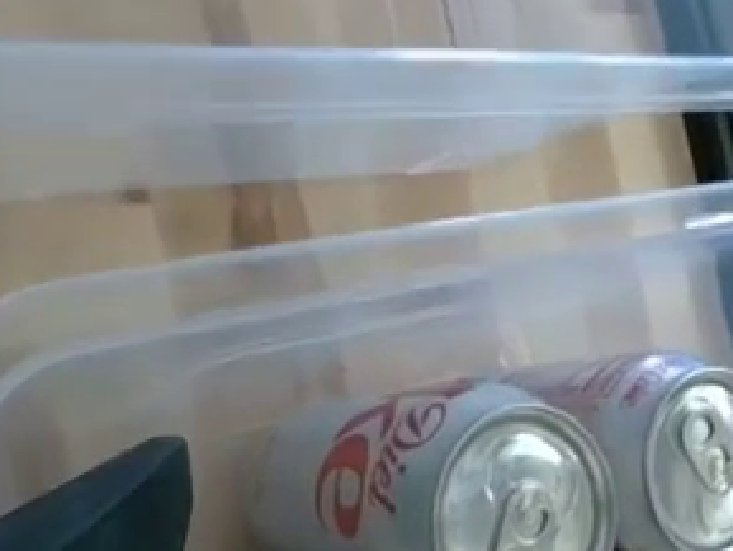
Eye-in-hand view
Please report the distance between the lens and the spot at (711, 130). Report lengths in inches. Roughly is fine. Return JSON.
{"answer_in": 16}
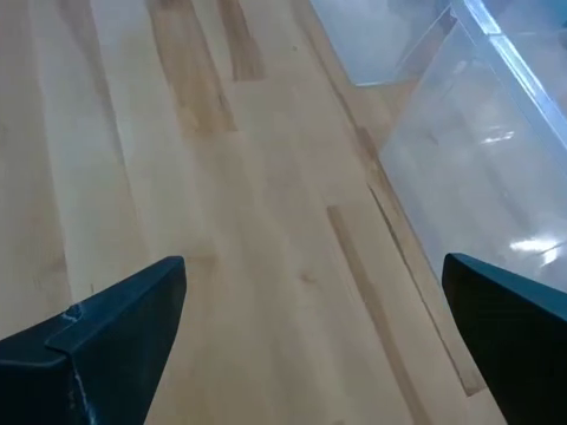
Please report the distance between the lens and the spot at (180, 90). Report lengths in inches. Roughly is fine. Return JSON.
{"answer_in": 12}
